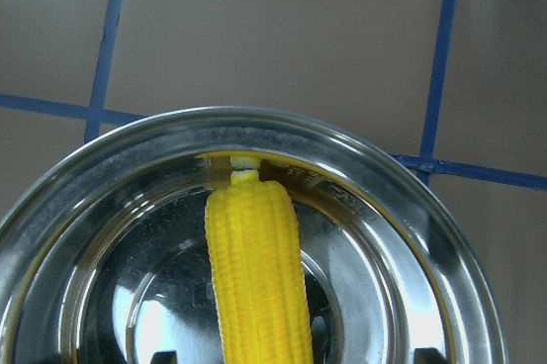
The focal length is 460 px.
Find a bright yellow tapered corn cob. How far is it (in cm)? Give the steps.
Pixel: (251, 220)
Endpoints: (218, 311), (306, 300)
Apparent span = sqrt((306 - 218)^2 + (311 - 300)^2) = 89 px
Physical span: about 4.5 cm
Distance from the camera = focal length * physical span / apparent span = 460 * 4.5 / 89 = 23.3 cm
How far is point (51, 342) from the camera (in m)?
0.238
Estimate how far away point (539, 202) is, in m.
0.337
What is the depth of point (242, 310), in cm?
22.9
